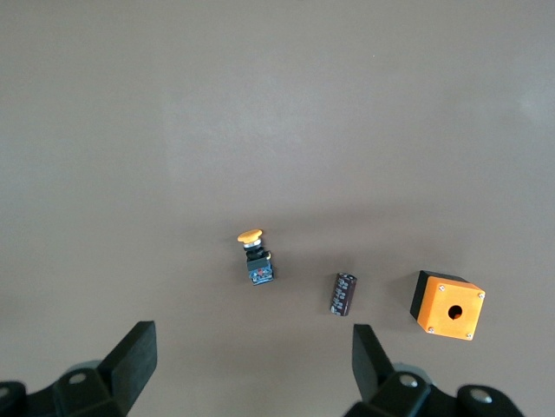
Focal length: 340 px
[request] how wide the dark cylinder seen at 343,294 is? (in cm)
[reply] roughly 3 cm
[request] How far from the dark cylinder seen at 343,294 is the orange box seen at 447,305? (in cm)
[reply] Close to 15 cm.
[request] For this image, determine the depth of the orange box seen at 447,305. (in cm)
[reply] Looks like 48 cm.
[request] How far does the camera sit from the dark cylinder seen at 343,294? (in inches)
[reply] Around 20 in.
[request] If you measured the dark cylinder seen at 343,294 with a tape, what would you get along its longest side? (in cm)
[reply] Roughly 7 cm at its longest.
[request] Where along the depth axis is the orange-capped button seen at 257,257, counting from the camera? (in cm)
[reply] I'd say 51 cm.
